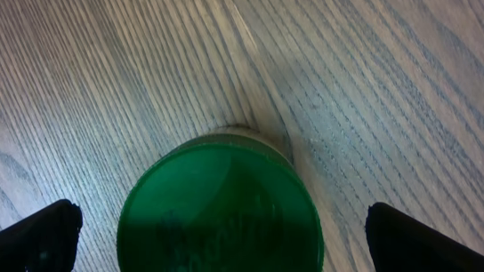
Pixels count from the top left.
Q: where's the green-lidded jar at pixel (218, 205) from the tool tip, lateral vertical and depth
A: 0.3 centimetres to the left, 0.8 centimetres up and 0.3 centimetres back, gripper frame.
